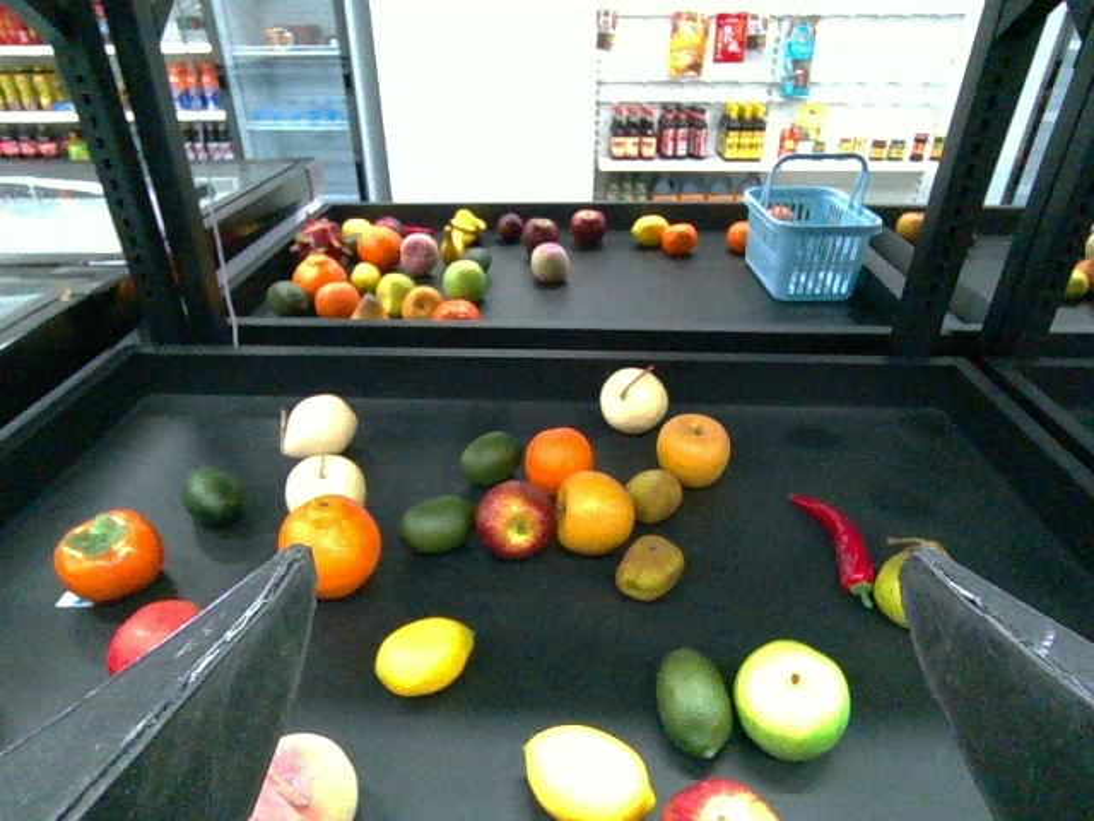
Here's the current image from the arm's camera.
Do you think the shelf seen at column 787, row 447 or the red chilli is closer to the camera?
red chilli
How about the green avocado, does it exceed 3.7 cm across?
yes
Give me the range from the camera to the green avocado. (in centimeters) Number only.
69.0
I'm curious how wide the red apple is. (in centimeters) Number only.
7.9
How long would a straight line from the shelf to the green avocado seen at column 435, row 524 be, in centimeters? Number only.
46.7
